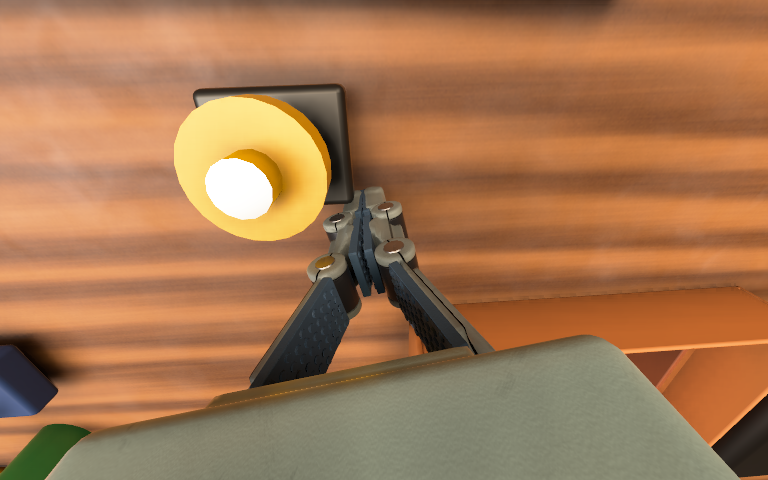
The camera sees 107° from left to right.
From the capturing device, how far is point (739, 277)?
23.6cm

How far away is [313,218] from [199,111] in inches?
2.09

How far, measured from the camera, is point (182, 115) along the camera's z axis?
0.504ft

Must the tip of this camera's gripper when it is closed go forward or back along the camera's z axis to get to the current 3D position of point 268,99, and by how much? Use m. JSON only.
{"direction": "back", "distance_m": 0.065}

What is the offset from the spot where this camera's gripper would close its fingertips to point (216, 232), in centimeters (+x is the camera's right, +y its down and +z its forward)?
(-10.1, 0.8, 1.9)

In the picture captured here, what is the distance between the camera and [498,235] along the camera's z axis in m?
0.203

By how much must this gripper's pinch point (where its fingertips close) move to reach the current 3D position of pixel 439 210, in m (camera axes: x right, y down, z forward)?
(0.047, -0.007, 0.021)

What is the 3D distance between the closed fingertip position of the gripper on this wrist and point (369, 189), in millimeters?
18

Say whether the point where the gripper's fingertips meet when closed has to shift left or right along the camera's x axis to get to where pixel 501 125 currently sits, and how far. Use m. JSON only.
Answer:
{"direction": "right", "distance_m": 0.078}

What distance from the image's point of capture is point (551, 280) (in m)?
0.226

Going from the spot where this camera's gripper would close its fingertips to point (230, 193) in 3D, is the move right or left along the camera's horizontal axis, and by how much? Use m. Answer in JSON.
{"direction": "left", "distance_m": 0.043}

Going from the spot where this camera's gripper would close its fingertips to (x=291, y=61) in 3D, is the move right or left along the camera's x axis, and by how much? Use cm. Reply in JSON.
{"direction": "left", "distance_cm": 3.7}

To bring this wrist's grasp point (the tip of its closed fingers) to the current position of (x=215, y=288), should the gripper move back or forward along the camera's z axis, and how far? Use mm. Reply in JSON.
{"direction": "forward", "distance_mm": 42}

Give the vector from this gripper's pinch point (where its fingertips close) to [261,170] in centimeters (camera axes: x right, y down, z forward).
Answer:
(-3.1, -1.0, -7.5)

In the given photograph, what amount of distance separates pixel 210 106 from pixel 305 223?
5.2 cm

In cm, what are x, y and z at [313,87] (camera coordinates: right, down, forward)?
(-3.2, -7.0, 13.1)

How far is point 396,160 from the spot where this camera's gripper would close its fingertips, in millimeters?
39

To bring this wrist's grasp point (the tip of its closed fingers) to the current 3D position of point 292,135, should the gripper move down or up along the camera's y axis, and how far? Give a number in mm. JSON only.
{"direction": "up", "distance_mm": 25}

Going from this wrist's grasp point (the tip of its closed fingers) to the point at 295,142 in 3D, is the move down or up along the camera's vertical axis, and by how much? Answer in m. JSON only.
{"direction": "up", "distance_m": 0.023}

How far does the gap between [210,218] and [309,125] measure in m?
0.055
